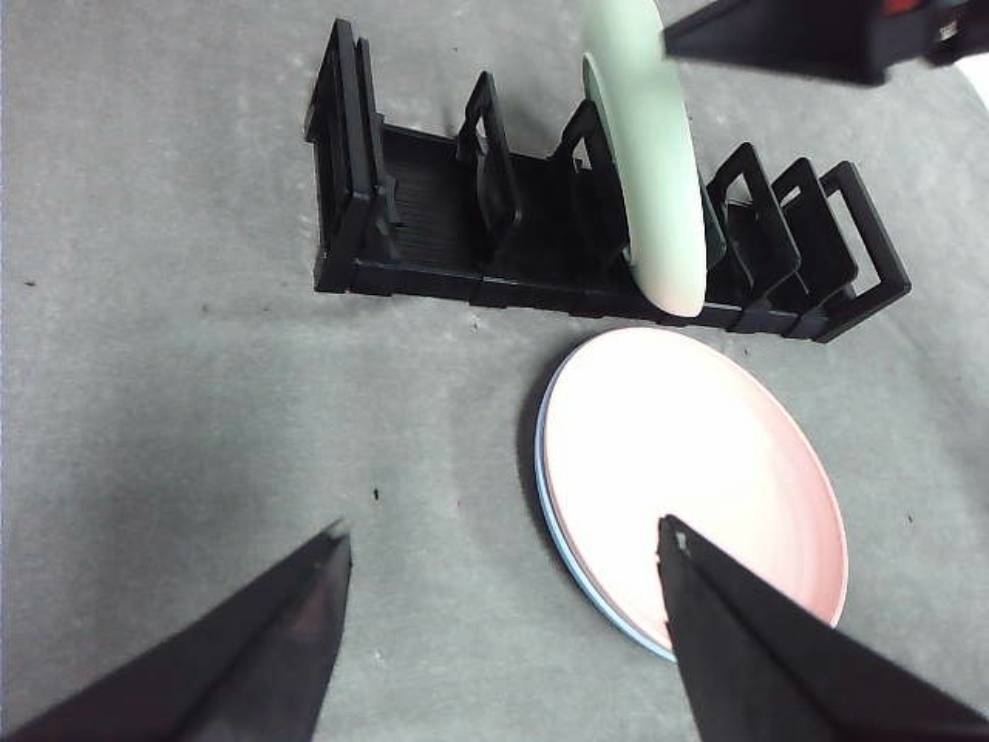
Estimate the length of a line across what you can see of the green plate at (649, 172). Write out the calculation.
Actual size ≈ 4.0 cm
Edge pixels: (616, 164), (692, 145)
Size in pixels = √((692 - 616)² + (164 - 145)²) = 78 px
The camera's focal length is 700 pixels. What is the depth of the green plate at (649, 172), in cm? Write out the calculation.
Depth = focal length · actual size / size in pixels = 700 · 4.0 / 78 = 35.9 cm
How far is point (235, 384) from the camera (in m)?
0.33
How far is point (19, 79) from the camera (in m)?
0.35
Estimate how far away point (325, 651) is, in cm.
10.7
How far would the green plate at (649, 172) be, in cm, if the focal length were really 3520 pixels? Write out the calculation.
Depth = focal length · actual size / size in pixels = 3520 · 4.0 / 78 = 180.5 cm
